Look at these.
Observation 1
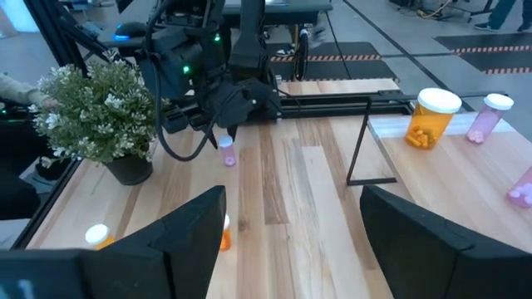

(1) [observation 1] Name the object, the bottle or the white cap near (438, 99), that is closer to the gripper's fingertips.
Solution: The white cap
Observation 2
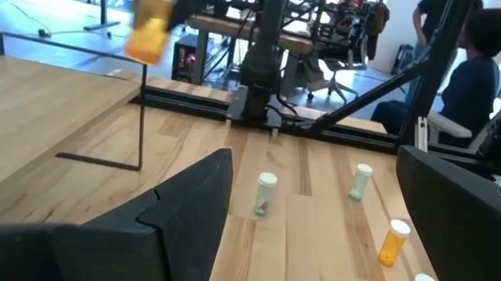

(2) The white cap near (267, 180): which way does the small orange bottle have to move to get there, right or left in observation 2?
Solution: Right
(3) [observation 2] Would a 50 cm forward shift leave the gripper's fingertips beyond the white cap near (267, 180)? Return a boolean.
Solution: True
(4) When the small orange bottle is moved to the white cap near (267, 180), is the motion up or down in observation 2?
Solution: Down
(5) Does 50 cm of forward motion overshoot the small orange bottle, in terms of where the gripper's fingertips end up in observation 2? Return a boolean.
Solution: True
